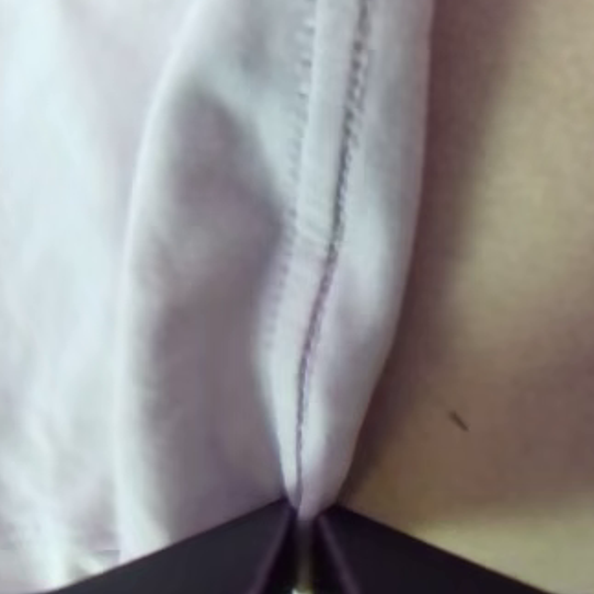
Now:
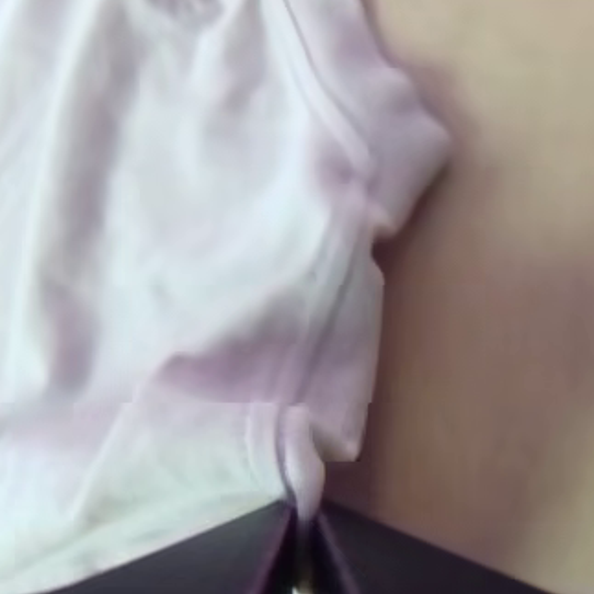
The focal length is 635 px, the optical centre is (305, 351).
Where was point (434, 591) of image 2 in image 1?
on the gripper
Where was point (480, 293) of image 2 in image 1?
out of view
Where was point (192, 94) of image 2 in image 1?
out of view
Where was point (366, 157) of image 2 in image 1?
out of view
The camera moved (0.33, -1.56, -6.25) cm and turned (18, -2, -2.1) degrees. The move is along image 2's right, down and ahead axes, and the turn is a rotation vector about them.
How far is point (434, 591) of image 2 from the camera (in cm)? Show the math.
Match in image 1: it moves with the camera, so can't triangulate
Estimated depth: about 5.9 cm
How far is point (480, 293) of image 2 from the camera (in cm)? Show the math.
Match in image 1: out of view, so can't triangulate
Estimated depth: about 14.7 cm
